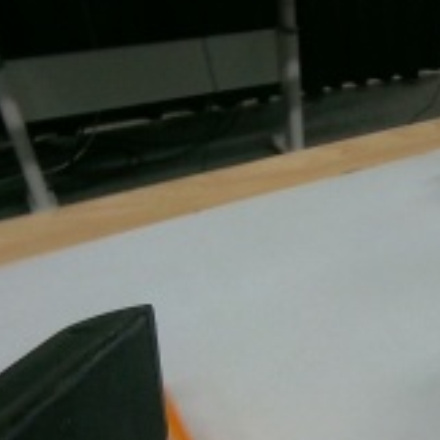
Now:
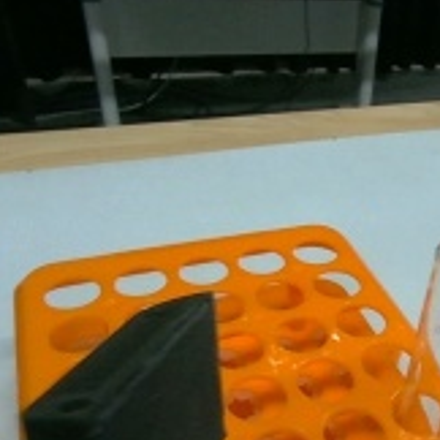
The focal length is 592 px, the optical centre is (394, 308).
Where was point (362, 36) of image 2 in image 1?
[283, 65]
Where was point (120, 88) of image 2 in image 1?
[44, 150]
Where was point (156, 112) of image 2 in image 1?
[85, 169]
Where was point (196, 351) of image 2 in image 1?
on the gripper
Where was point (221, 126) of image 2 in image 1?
[84, 211]
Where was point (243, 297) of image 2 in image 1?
out of view
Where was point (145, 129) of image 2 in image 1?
out of view
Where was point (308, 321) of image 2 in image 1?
out of view
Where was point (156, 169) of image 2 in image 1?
out of view
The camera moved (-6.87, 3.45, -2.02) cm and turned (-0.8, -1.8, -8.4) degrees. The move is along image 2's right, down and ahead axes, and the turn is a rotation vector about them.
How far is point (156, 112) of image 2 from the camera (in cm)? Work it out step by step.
Same point in image 1: (85, 169)
Lens distortion: small
Corrected for the turn = (85, 169) rotated by (0.8, 1.8, 8.4) degrees = (131, 121)
Disparity in x = 131 - 156 = -25 px
Pixels from centre = 131 - 394 = -263 px
Depth = (focal length * move right - pixels from centre * move ahead) / disparity = (592 * (-6.87) - (-263) * (-2.02)) / (-25) = (-4067.04 - 531.26) / (-25) = -4598.3 / (-25) = 183.9 cm
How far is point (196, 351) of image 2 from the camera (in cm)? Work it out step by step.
Same point in image 1: it moves with the camera, so can't triangulate
Depth by eye: about 8.6 cm
